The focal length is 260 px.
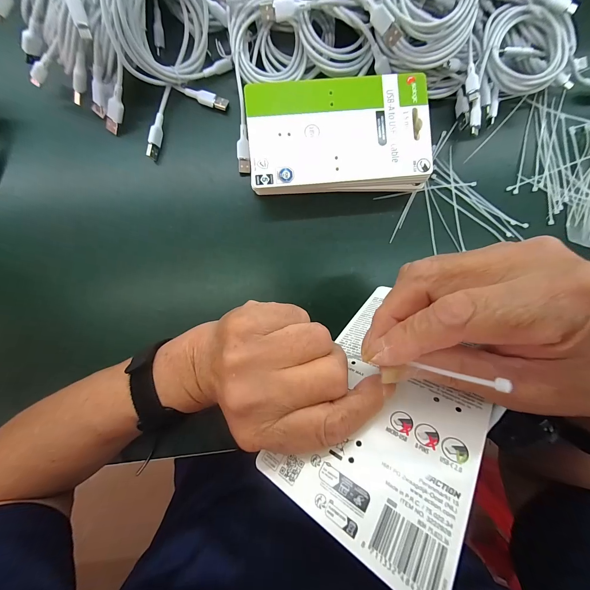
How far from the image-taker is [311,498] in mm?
130

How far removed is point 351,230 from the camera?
0.300m

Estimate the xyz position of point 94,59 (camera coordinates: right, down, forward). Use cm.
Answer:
(-17.9, -21.0, 23.5)

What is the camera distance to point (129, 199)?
289 mm

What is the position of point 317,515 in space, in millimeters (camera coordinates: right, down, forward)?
(11, 104, 124)

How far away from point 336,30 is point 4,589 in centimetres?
52.4

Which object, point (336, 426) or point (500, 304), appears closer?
point (500, 304)

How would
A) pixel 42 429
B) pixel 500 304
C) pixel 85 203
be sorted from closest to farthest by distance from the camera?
pixel 500 304 → pixel 42 429 → pixel 85 203

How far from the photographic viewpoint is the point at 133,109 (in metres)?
0.279

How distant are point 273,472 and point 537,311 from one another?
14.6 centimetres

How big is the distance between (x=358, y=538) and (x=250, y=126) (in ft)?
1.011

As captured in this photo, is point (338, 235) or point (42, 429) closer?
point (42, 429)

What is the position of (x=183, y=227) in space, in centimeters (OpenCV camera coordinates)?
(-12.5, -7.6, 29.5)

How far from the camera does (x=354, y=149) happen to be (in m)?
0.259

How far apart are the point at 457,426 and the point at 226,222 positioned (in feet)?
0.890

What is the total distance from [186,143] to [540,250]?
320mm

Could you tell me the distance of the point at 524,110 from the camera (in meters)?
0.299

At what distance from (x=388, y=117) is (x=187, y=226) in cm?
23.5

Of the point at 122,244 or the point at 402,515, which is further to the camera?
the point at 122,244

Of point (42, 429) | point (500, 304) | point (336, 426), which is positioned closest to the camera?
point (500, 304)

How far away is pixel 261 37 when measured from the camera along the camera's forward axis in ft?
0.881

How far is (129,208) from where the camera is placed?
0.946ft

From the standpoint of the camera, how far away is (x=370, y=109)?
0.842 feet
